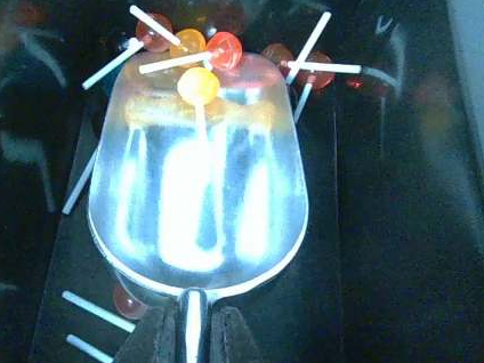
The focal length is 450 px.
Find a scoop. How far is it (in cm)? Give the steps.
Position in the image: (195, 218)
Opposite edges: (101, 252), (296, 252)
Size in the image = 296 - 101 = 195 px
Actual size: about 4.6 cm
Depth = focal length * actual size / size in the image = 450 * 4.6 / 195 = 10.6 cm
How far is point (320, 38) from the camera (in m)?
0.17
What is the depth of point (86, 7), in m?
0.16
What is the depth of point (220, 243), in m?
0.11
